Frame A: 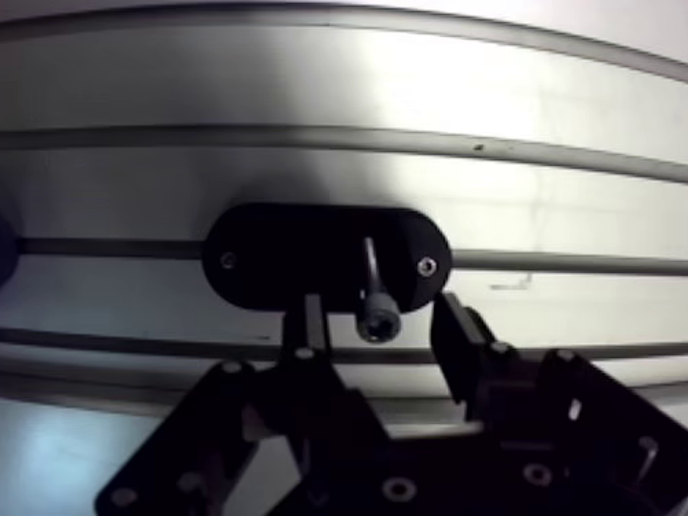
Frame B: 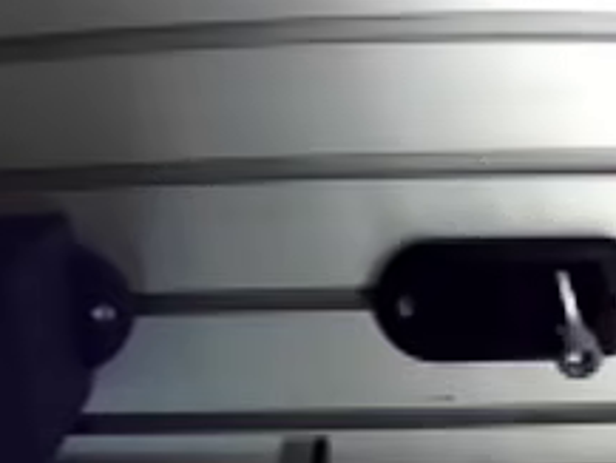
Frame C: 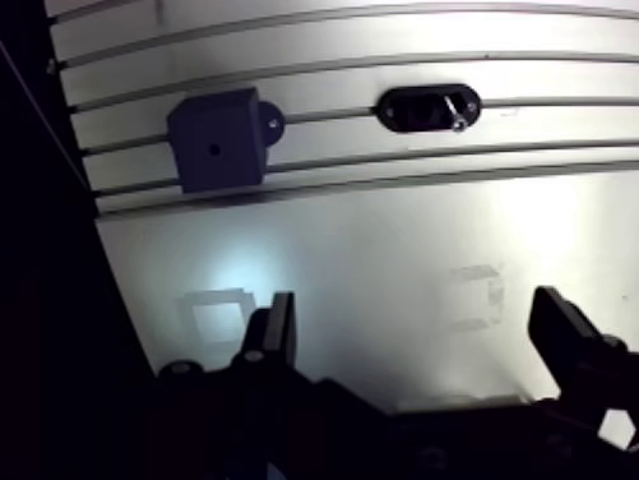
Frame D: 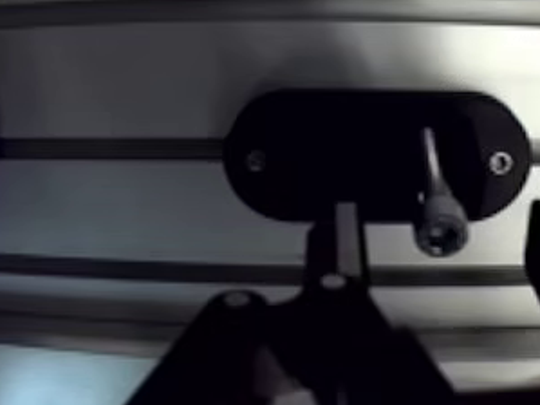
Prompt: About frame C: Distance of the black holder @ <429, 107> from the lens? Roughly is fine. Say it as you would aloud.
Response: Forty-five centimetres

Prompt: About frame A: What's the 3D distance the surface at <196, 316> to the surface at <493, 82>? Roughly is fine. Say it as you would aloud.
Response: Seventeen centimetres

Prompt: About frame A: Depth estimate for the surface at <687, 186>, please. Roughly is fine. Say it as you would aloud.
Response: Twenty-three centimetres

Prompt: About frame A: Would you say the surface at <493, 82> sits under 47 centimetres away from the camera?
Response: Yes

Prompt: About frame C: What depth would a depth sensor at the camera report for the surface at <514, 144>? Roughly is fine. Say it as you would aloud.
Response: Forty-nine centimetres

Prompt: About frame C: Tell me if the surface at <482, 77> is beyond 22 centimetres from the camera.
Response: Yes

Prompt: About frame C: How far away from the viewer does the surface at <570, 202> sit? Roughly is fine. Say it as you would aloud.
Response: Fifty-one centimetres

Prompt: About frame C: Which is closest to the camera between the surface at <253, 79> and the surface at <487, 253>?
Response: The surface at <253, 79>

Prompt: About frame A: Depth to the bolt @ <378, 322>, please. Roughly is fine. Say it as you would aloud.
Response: Eighteen centimetres

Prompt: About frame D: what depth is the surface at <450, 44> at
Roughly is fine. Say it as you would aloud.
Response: Twenty-two centimetres

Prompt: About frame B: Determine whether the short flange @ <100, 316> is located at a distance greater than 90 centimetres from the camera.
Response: No

